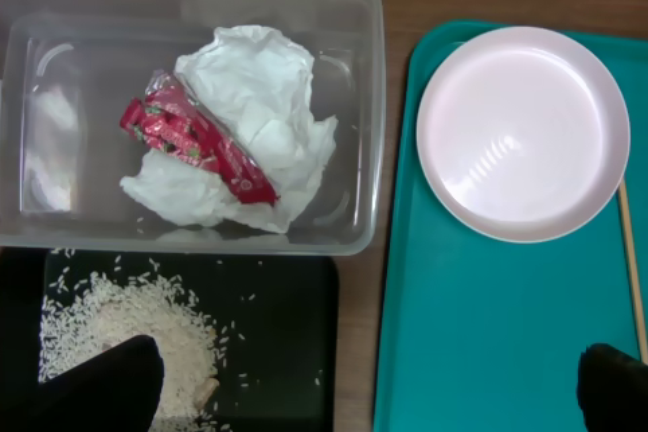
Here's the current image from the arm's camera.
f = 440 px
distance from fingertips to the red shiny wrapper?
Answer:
0.309 m
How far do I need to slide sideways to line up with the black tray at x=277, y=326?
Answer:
0.083 m left
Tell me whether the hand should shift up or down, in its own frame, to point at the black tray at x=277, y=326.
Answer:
down
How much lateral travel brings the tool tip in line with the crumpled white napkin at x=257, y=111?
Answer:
0.094 m left
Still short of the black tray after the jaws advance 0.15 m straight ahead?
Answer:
yes
